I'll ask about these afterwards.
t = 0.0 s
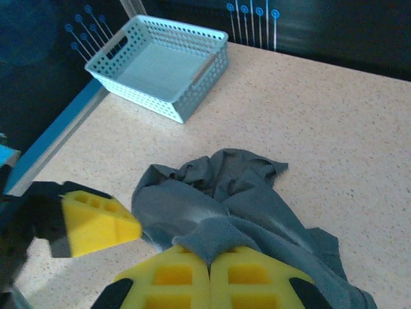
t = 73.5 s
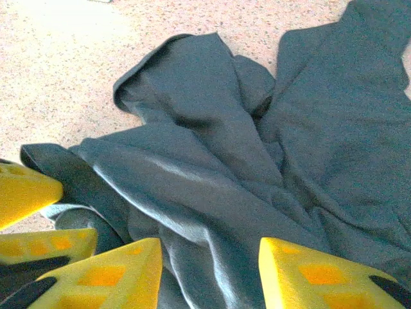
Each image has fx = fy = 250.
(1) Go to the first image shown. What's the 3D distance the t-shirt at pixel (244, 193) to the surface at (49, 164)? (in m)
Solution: 0.479
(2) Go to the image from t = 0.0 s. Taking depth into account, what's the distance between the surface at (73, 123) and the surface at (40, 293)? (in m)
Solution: 0.417
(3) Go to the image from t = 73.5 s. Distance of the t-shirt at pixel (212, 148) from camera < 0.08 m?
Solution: nope
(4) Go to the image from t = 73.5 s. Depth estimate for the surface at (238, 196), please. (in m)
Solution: 0.151
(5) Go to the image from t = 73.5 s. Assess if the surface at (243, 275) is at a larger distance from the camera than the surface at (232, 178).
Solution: nope
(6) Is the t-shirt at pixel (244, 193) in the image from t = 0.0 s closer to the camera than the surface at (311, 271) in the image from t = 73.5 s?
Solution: nope
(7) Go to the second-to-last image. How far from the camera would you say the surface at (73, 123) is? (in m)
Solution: 0.684
